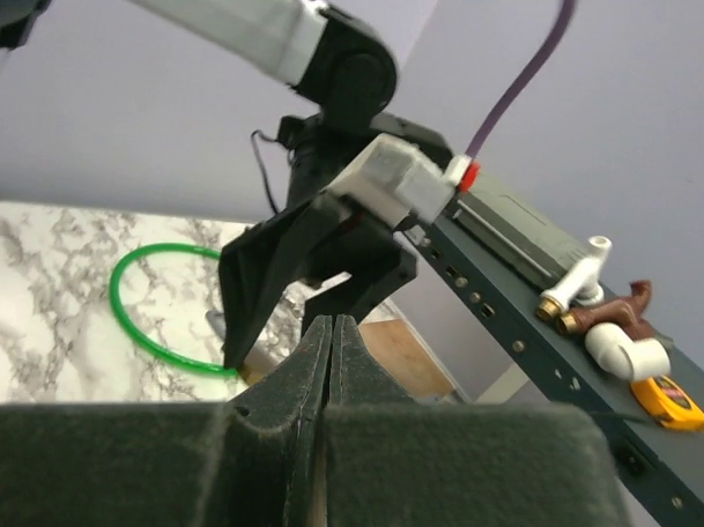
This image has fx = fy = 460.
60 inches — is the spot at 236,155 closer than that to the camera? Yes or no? Yes
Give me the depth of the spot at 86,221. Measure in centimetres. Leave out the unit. 70.9
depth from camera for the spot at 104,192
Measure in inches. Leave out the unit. 30.7
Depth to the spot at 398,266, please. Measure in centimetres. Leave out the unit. 30.7
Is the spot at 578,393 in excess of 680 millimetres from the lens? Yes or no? No
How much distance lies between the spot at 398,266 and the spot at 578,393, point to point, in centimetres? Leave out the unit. 23.6
